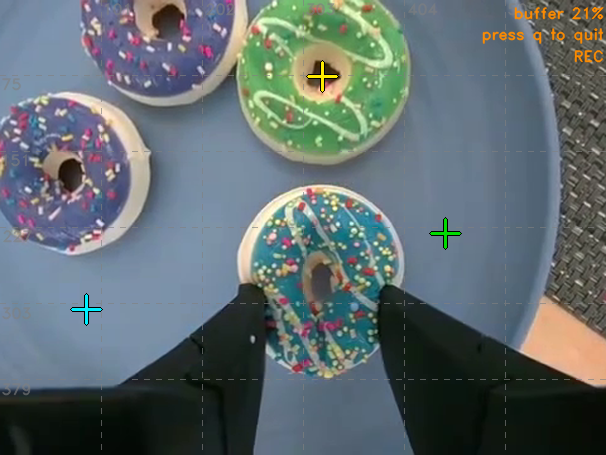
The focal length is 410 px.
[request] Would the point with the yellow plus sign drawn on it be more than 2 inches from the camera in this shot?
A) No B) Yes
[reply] B) Yes
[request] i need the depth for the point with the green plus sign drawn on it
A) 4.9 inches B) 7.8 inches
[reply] A) 4.9 inches
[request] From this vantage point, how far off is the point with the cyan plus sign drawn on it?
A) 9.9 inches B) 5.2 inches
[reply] B) 5.2 inches
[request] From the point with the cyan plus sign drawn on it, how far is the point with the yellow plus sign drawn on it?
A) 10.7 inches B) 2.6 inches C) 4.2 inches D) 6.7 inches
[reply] C) 4.2 inches
